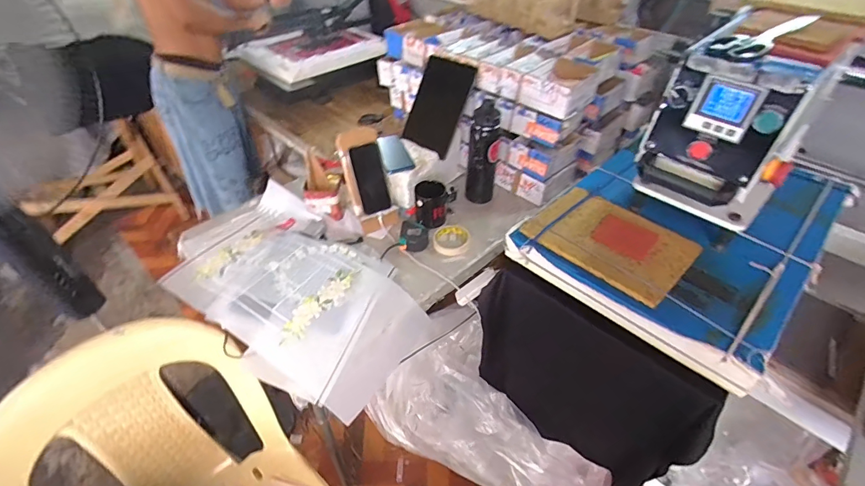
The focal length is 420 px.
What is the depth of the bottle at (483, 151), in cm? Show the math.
Endpoints: (489, 99), (477, 204)
Physical span ≈ 28.2 cm
Apparent span = sqrt((489 - 477)^2 + (204 - 99)^2) = 106 px
Depth = focal length * physical span / apparent span = 420 * 28.2 / 106 = 111.7 cm
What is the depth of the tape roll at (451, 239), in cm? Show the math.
Endpoints: (432, 240), (469, 240)
Physical span ≈ 9.5 cm
Apparent span = 469 - 432 = 37 px
Depth = focal length * physical span / apparent span = 420 * 9.5 / 37 = 107.8 cm
